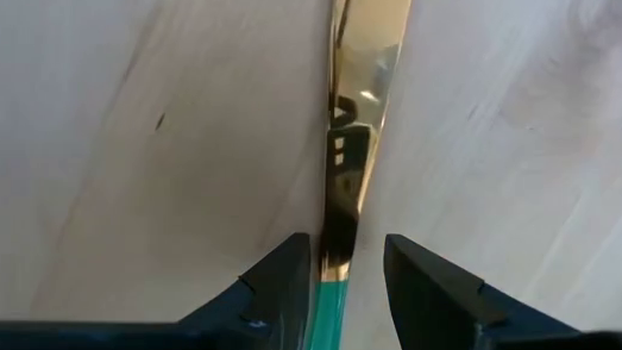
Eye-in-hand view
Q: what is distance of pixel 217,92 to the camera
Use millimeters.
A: Approx. 89 mm
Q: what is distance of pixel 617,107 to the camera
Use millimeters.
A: Approx. 123 mm
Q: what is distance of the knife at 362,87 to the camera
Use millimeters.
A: Approx. 96 mm
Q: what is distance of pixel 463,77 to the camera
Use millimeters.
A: Approx. 105 mm
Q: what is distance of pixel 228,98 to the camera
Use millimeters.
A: Approx. 90 mm
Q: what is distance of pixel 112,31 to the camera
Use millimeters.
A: Approx. 80 mm
